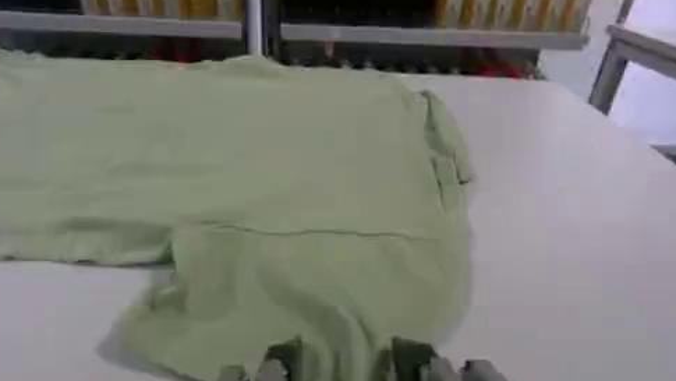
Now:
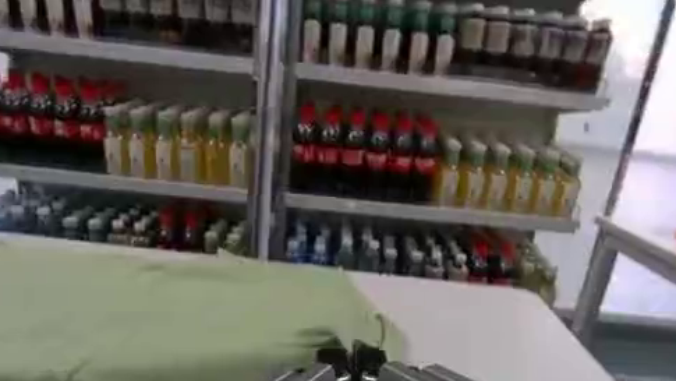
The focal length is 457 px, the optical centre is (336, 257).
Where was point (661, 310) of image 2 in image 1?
[655, 138]
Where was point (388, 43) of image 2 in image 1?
out of view
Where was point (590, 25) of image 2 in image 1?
out of view
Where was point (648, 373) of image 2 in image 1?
hidden
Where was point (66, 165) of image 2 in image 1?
[34, 6]
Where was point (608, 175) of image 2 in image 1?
out of view
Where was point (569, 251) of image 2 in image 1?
[570, 79]
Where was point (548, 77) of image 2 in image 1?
out of view
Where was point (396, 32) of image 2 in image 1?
out of view
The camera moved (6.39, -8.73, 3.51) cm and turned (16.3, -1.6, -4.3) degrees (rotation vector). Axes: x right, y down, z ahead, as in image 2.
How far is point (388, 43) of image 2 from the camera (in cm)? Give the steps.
Match in image 1: out of view, so can't triangulate
Depth ≈ 124.0 cm
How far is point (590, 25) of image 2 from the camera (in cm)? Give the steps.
Match in image 1: out of view, so can't triangulate
Depth ≈ 124.7 cm
